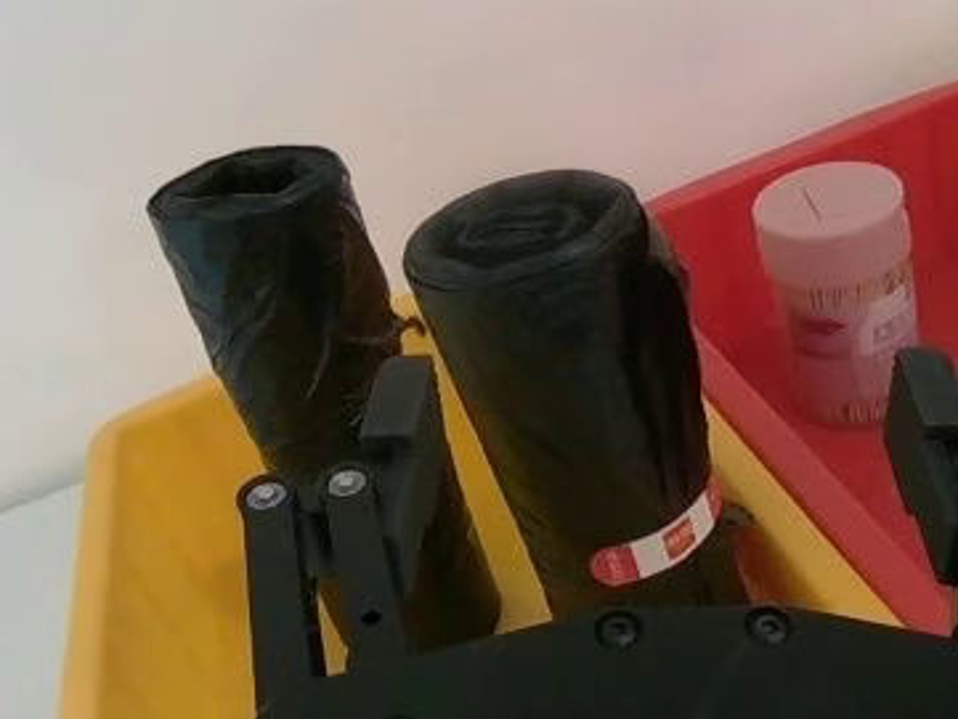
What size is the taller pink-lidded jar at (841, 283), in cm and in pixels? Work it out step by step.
Physical size ≈ 9.2 cm
Edges: (822, 167), (865, 423)
Apparent size = √((865 - 822)² + (423 - 167)²) = 260 px
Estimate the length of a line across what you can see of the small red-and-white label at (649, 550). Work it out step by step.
Physical size ≈ 3.1 cm
Edges: (599, 579), (721, 510)
Apparent size = √((721 - 599)² + (579 - 510)²) = 140 px
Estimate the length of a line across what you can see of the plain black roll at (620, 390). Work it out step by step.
Physical size ≈ 4.8 cm
Edges: (485, 450), (697, 357)
Apparent size = √((697 - 485)² + (450 - 357)²) = 232 px
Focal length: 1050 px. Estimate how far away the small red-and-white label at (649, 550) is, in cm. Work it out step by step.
Depth = focal length · physical size / apparent size = 1050 · 3.1 / 140 = 23.2 cm
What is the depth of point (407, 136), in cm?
42.7
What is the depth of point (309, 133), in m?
0.41
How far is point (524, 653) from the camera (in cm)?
11.7
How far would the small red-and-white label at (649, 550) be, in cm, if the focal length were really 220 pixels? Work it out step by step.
Depth = focal length · physical size / apparent size = 220 · 3.1 / 140 = 4.9 cm
